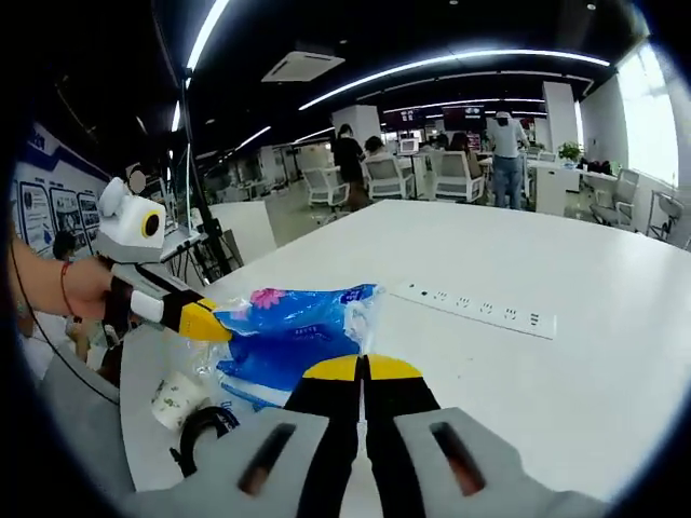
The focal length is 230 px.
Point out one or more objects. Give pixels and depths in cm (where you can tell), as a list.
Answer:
- paper cup (176, 399)
- black cable (189, 437)
- white power strip (476, 307): 32.2 cm

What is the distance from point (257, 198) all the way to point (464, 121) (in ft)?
15.967

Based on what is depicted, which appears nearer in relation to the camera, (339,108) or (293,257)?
(293,257)

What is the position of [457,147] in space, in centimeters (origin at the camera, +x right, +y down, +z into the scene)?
(111.3, -116.4, 219.0)

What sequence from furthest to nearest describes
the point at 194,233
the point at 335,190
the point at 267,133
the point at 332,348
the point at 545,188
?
the point at 267,133
the point at 335,190
the point at 545,188
the point at 194,233
the point at 332,348

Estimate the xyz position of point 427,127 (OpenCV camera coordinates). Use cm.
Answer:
(109.7, -195.7, 311.8)

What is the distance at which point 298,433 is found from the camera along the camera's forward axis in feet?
0.151

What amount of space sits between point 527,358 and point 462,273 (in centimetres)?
23.0

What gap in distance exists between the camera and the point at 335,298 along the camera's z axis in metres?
0.166

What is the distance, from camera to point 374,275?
470 millimetres

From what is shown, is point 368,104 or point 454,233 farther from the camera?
point 368,104

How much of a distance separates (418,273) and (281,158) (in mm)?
5868

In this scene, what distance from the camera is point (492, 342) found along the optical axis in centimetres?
25.1

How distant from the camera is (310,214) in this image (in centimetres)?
411.1

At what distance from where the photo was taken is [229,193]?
483.7cm

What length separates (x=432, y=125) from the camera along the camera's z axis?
9.996 feet

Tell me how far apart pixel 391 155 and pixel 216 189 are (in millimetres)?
4325

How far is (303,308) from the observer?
6.31 inches
